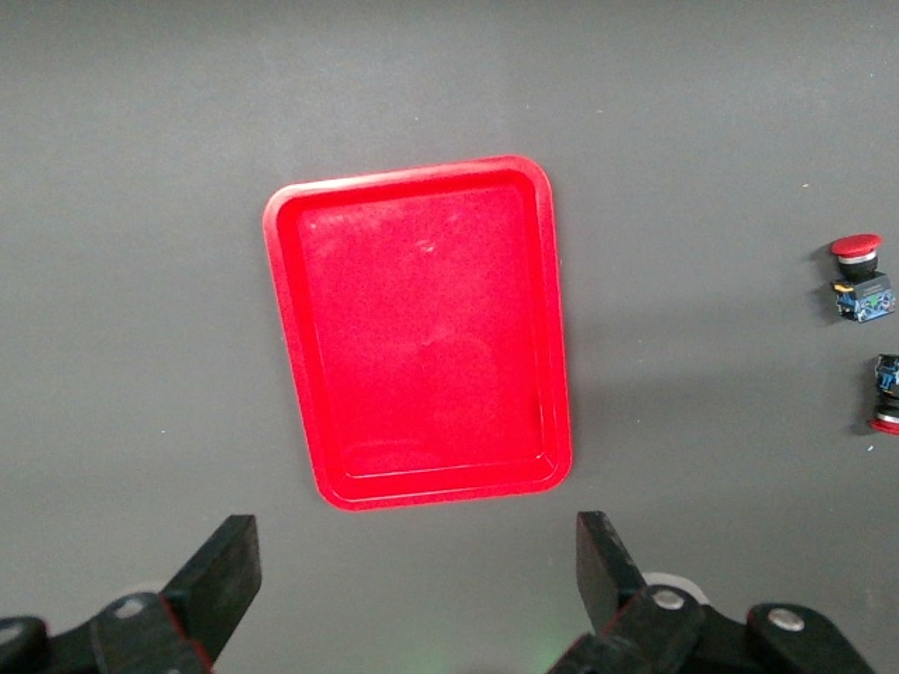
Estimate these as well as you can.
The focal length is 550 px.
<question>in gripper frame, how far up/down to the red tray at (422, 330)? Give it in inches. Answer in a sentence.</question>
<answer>The up/down move of the end effector in its own frame that lines it up with the red tray at (422, 330) is 1.6 inches up.</answer>
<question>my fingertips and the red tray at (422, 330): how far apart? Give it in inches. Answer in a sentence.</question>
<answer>The red tray lies roughly 15.4 inches from the fingertips.</answer>
